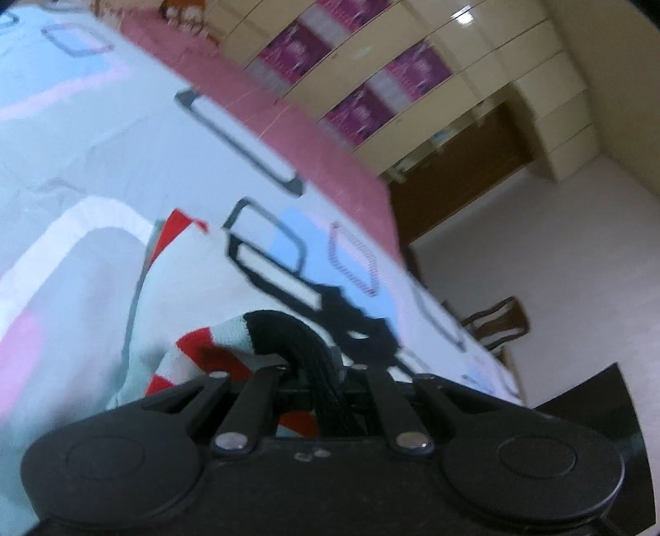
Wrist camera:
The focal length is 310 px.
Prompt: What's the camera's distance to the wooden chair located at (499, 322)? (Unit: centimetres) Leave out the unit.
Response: 243.9

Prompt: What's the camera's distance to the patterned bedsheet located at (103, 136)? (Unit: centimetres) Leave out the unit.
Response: 20.9

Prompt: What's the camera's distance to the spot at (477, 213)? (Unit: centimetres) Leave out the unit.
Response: 337.0

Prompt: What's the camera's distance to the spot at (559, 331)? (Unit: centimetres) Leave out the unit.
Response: 195.4

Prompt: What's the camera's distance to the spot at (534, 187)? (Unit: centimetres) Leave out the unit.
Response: 283.6

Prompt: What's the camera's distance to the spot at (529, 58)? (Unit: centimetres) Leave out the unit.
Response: 169.0

